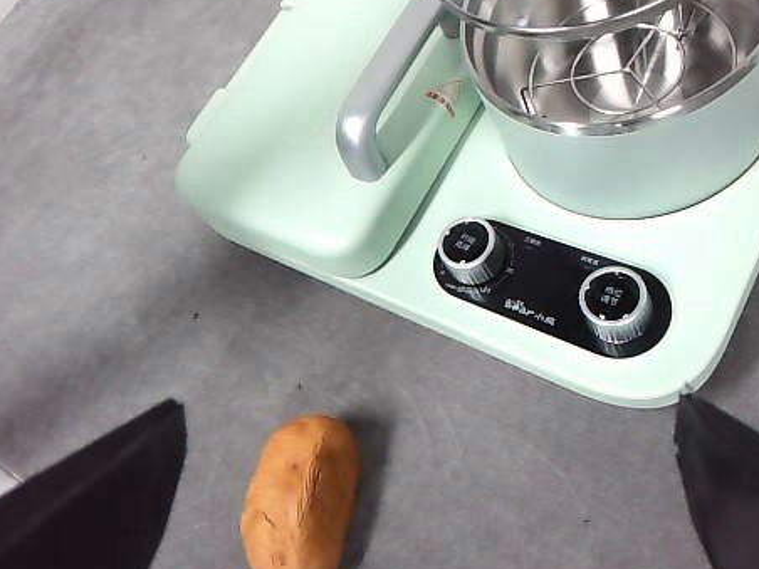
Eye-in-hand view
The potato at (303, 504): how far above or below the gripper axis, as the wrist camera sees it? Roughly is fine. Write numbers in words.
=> down: twenty centimetres
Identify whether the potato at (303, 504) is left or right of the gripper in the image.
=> left
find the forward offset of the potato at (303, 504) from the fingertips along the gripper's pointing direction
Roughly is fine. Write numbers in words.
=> twenty-two centimetres
